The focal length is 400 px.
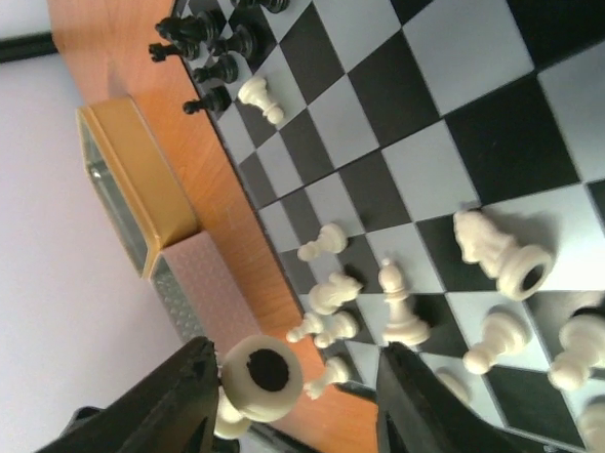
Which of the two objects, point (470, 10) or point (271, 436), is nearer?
point (470, 10)

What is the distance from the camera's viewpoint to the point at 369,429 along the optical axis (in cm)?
31.2

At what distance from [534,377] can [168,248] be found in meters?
0.34

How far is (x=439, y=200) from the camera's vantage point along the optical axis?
0.15 meters

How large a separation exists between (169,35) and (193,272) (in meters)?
0.25

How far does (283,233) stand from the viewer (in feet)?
0.83

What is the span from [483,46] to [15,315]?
738 millimetres

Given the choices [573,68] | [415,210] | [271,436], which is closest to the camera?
[573,68]

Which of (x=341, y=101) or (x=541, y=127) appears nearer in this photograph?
(x=541, y=127)

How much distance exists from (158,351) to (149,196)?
387mm

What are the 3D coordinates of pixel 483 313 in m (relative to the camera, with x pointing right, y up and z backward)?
(0.068, -0.033, -0.152)

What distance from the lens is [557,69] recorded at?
101 mm

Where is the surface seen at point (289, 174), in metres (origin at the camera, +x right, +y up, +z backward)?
(-0.007, 0.029, -0.221)

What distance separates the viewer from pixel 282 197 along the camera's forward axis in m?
0.24

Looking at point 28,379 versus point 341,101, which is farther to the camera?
point 28,379

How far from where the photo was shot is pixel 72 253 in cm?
67.2

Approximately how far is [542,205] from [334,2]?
0.10 m

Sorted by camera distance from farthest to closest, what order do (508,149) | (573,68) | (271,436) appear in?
1. (271,436)
2. (508,149)
3. (573,68)

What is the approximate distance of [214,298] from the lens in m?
0.40

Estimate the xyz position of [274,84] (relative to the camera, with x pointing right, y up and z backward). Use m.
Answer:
(-0.014, 0.070, -0.197)

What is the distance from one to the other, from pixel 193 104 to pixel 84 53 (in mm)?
417

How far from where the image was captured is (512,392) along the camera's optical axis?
15.8cm

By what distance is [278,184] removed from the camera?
234mm
